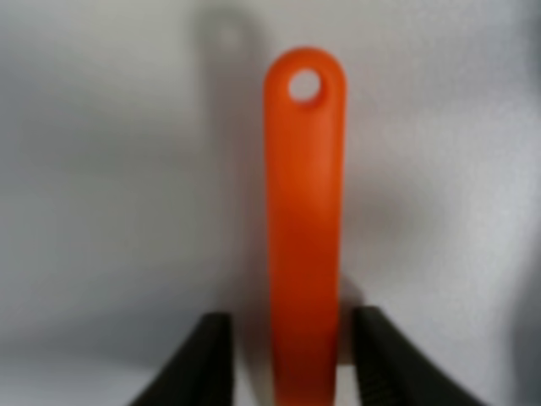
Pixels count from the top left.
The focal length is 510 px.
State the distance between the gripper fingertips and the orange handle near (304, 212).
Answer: 41 millimeters.
